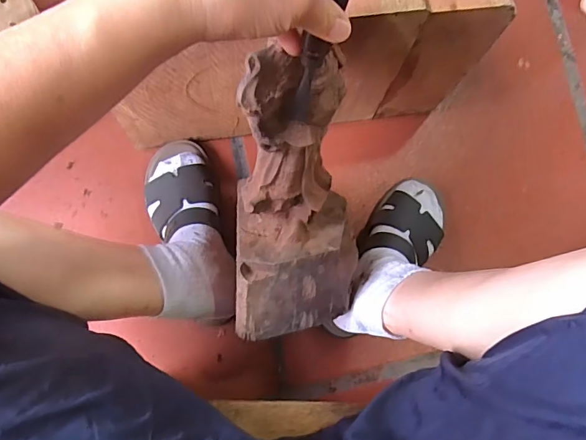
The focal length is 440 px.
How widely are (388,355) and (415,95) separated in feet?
1.130

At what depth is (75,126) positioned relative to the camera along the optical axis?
0.210 m

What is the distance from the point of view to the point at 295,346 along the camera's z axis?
573 mm

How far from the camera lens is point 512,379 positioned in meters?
0.273

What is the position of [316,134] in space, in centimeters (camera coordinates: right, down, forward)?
(2.0, -7.3, 37.9)

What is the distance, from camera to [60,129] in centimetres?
20.4

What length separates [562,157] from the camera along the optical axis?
0.666 meters

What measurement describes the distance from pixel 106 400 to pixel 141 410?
0.095ft

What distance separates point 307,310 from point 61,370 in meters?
0.231

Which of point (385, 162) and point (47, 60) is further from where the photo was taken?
point (385, 162)

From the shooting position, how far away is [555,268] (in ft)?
0.999

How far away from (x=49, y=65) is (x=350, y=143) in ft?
1.521

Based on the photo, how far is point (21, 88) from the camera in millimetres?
179

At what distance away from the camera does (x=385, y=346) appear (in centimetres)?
59.1

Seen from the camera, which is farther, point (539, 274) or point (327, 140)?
point (327, 140)

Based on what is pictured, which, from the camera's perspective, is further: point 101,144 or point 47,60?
point 101,144

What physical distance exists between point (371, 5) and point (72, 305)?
375 millimetres

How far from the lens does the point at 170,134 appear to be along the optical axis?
1.834ft

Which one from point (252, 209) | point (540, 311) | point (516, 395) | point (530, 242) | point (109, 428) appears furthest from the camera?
point (530, 242)

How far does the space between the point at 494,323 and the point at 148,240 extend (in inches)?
16.44

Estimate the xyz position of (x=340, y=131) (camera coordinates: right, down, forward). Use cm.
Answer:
(6.6, -12.1, 60.8)

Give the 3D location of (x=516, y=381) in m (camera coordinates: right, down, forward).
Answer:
(0.137, 0.098, 0.271)

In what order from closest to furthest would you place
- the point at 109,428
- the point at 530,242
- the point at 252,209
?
the point at 109,428
the point at 252,209
the point at 530,242
